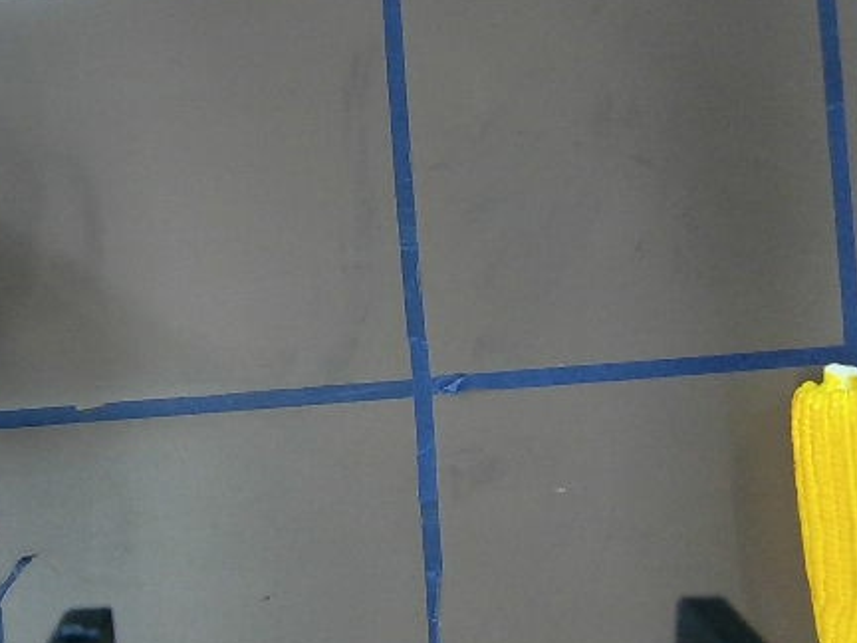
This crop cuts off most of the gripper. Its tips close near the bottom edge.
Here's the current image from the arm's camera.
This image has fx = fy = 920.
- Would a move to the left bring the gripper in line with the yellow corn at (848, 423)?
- no
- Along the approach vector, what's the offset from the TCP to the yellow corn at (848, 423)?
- 30.1 cm
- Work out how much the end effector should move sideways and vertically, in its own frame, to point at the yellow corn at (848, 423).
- 24.9 cm right; 3.9 cm down
